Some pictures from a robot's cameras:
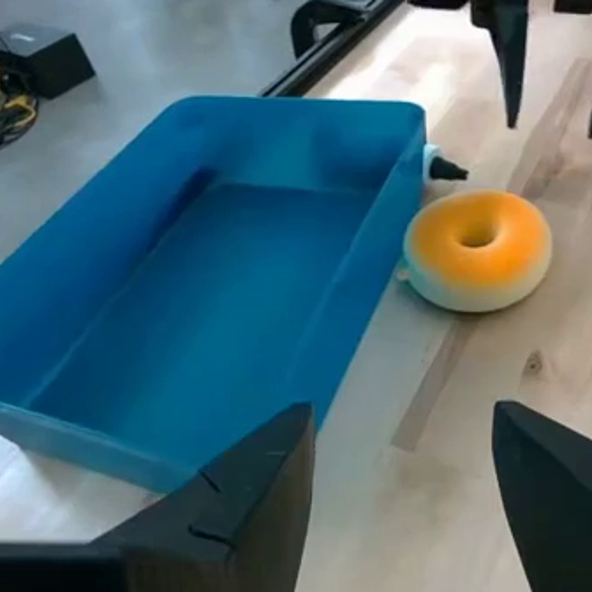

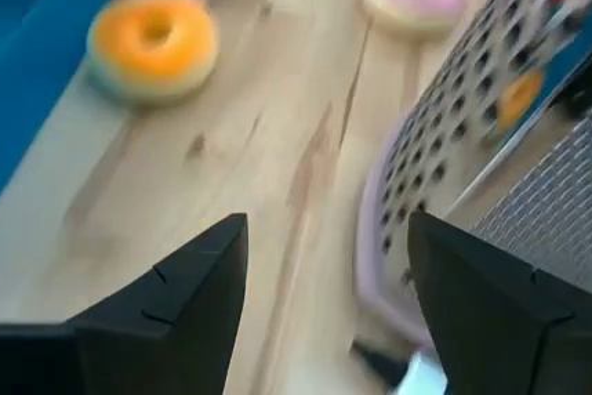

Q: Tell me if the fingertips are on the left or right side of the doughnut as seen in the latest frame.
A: right
